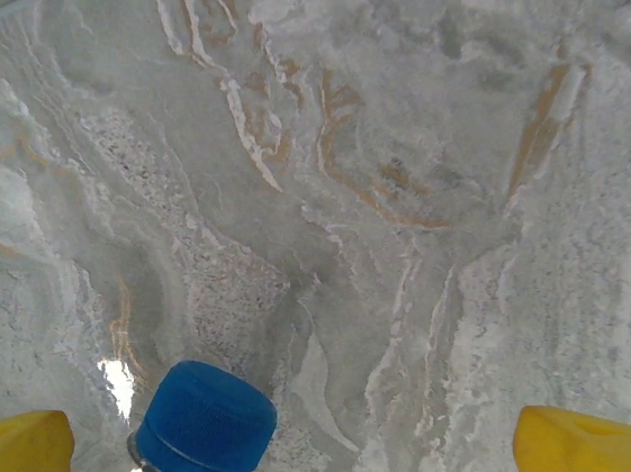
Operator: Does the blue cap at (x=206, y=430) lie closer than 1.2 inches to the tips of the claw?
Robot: Yes.
